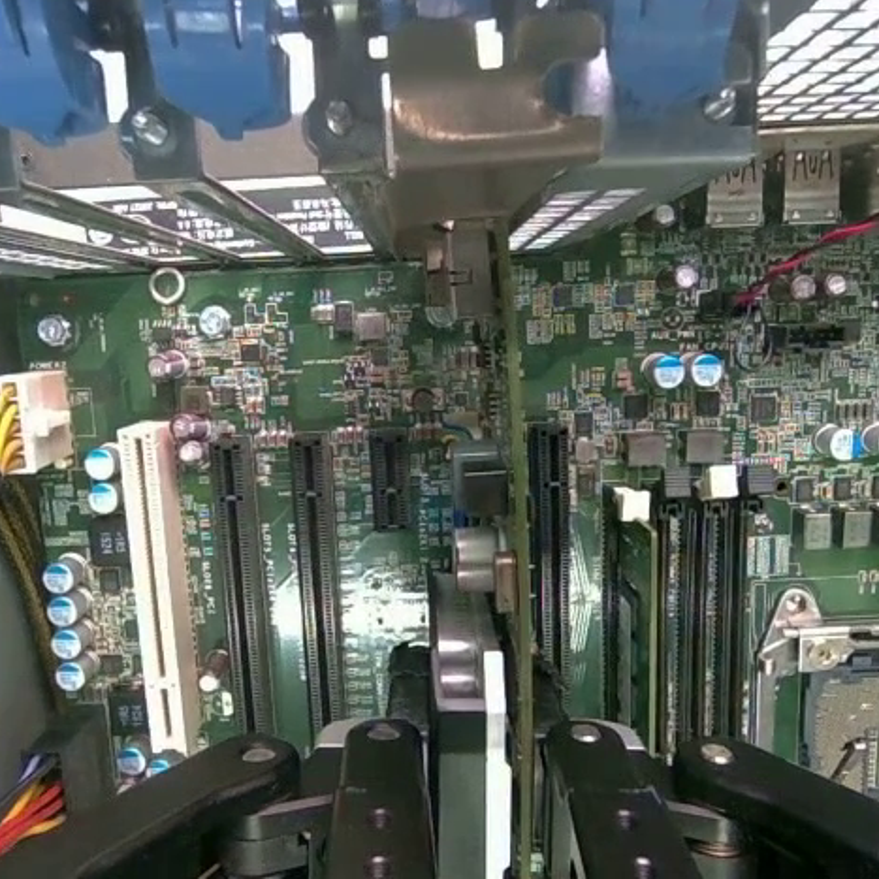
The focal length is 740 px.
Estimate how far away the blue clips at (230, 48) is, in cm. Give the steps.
Real size ≈ 1.2 cm
Edges: (152, 64), (277, 40)
Size in pixels = √((277 - 152)² + (64 - 40)²) = 127 px
Depth = focal length × real size / size in pixels = 740 × 1.2 / 127 = 7.0 cm
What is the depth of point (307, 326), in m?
0.189
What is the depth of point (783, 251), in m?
0.186
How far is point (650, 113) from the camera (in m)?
0.077
